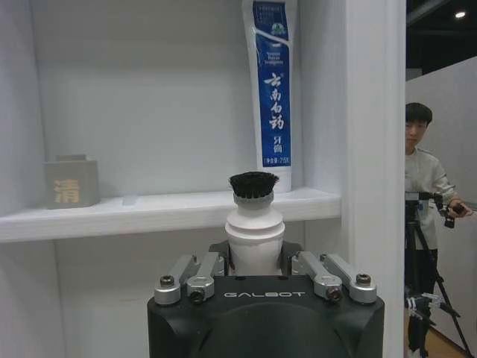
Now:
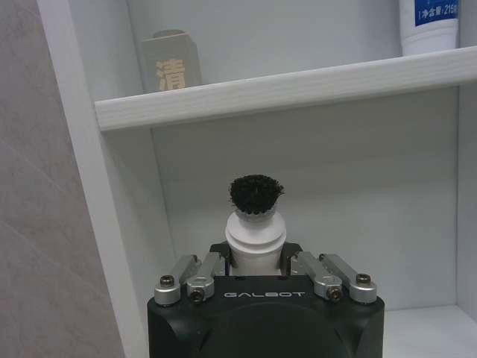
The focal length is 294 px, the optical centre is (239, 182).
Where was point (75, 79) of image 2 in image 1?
out of view
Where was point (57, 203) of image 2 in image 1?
out of view
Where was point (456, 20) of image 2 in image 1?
[289, 167]
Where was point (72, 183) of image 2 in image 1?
out of view
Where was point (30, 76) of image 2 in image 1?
out of view
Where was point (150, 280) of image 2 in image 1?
out of view
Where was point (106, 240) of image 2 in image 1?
out of view
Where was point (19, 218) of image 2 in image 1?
out of view
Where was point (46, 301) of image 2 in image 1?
out of view
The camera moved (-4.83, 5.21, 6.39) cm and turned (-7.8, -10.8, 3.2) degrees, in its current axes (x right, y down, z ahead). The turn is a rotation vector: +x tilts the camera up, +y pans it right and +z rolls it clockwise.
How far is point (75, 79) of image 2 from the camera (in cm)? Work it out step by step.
In image 1: out of view, so can't triangulate
Depth by eye ≈ 15.9 cm
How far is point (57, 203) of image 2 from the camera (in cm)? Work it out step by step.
In image 1: out of view, so can't triangulate
Depth by eye ≈ 28.3 cm
